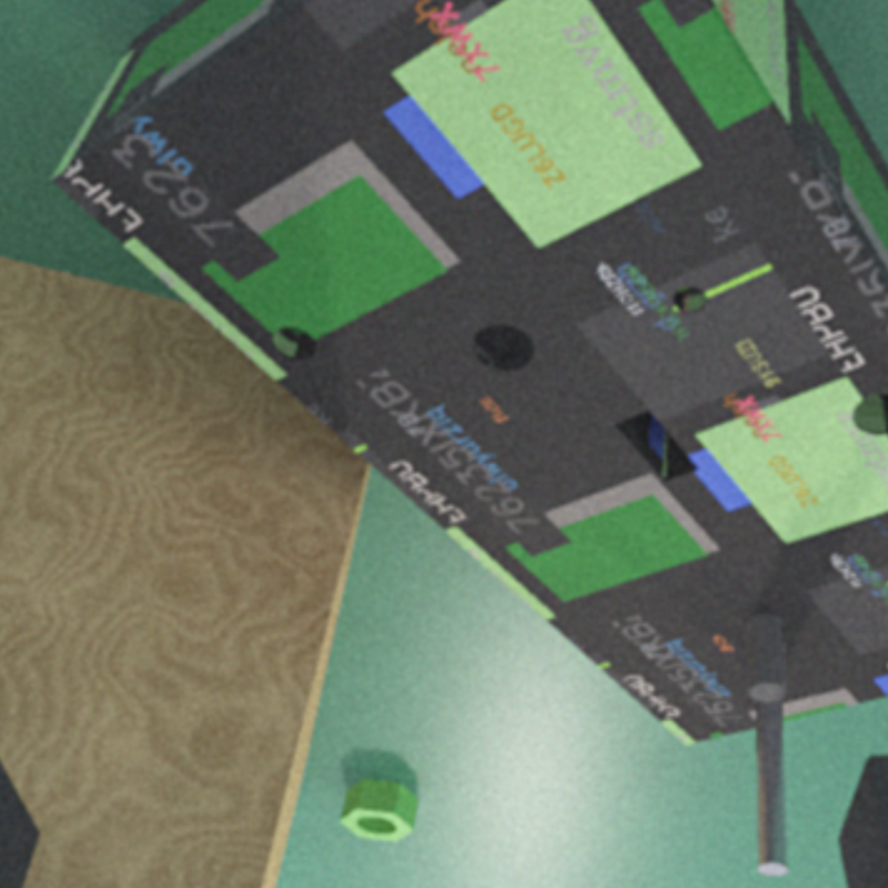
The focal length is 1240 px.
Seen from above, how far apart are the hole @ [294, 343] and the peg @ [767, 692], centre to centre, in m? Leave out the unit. 0.099
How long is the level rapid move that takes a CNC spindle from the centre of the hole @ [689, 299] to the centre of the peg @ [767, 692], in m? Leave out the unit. 0.078
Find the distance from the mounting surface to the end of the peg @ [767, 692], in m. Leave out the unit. 0.015
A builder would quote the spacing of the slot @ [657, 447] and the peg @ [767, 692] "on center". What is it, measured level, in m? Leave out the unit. 0.051
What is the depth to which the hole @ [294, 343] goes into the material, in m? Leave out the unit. 0.003
